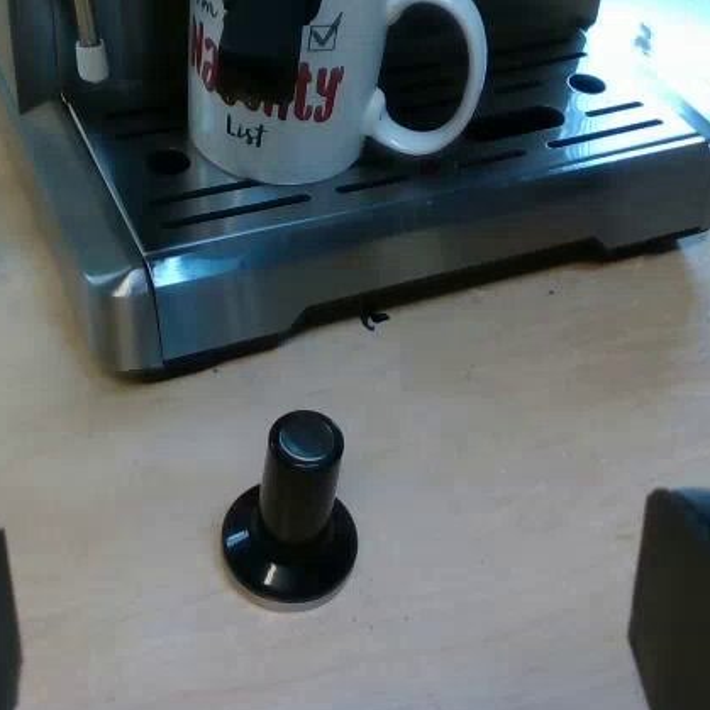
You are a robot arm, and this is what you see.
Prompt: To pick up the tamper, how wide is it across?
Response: 4 centimetres

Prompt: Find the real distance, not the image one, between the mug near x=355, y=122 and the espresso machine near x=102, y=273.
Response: 12 centimetres

